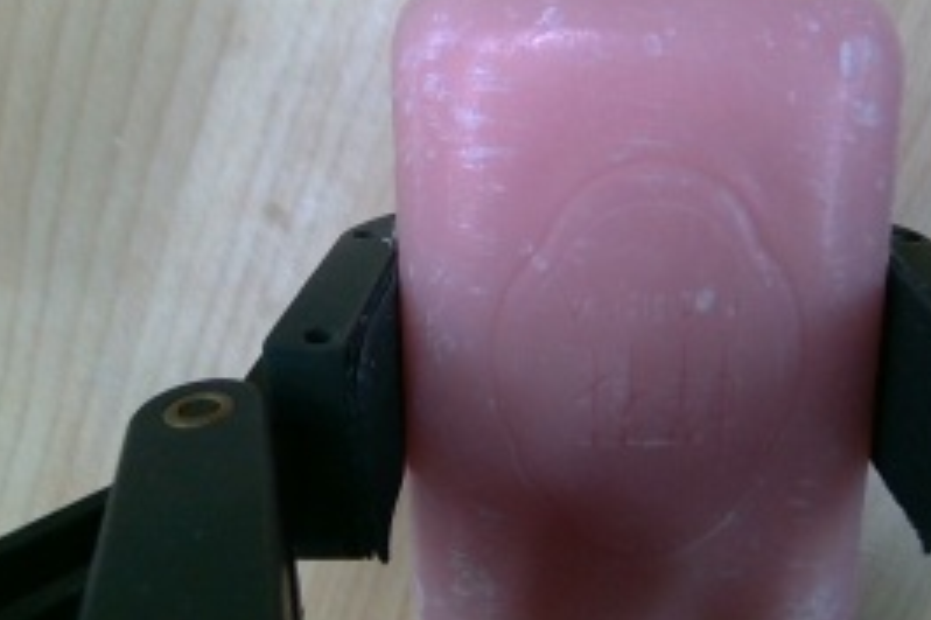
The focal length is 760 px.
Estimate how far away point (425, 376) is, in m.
0.07
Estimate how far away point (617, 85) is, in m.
0.07
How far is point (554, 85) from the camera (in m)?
0.07
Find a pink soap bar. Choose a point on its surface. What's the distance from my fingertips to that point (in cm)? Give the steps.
Where the fingertips would meet: at (617, 273), depth ≈ 11.2 cm
Pink soap bar: at (645, 127), depth ≈ 6.6 cm
Forward = object depth - fingertip depth = 6.6 - 11.2 = -4.6 cm
Right of the fingertips ≈ -0.2 cm
Down from the fingertips ≈ -1.3 cm
Total distance = √(forward² + right² + down²) = √((-4.6)² + (-0.2)² + (-1.3)²) = 4.8 cm
